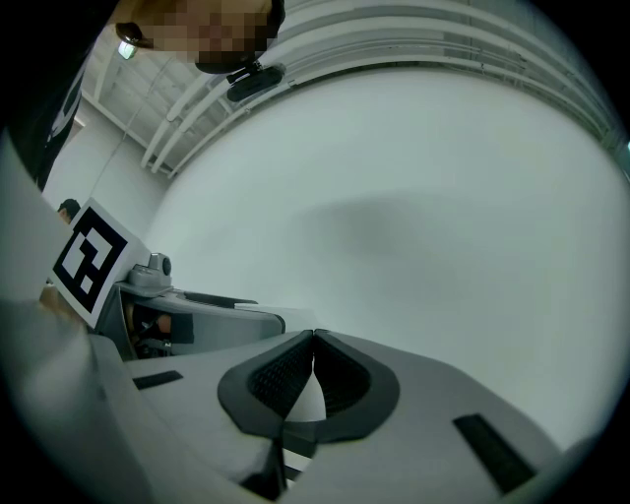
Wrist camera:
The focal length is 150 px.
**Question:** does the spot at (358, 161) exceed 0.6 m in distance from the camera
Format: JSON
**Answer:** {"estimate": false}

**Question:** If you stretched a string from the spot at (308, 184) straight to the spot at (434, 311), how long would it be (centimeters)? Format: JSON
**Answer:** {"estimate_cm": 29}

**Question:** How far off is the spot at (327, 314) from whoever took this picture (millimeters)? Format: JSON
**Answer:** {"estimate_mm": 181}

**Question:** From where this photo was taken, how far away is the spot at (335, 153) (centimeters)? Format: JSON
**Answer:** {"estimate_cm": 29}

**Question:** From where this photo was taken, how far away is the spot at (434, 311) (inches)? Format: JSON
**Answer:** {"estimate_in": 5}

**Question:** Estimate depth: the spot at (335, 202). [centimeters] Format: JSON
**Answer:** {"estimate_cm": 24}

